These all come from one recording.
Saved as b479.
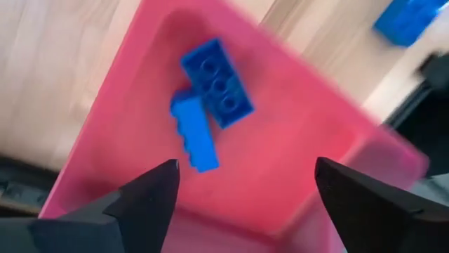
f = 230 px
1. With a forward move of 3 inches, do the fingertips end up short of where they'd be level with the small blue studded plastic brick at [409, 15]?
Yes
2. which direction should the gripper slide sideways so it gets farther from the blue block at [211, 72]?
right
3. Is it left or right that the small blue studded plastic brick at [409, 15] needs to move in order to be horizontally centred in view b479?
left
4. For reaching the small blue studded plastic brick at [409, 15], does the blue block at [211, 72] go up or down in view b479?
up
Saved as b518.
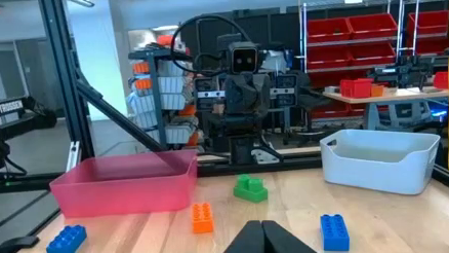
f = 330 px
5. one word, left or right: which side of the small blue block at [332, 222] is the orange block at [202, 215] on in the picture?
left
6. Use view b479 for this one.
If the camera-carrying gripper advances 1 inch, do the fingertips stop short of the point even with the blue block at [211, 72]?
Yes
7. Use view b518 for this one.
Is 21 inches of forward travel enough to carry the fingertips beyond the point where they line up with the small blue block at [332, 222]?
Yes
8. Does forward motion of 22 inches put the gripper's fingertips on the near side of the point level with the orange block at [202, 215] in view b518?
No
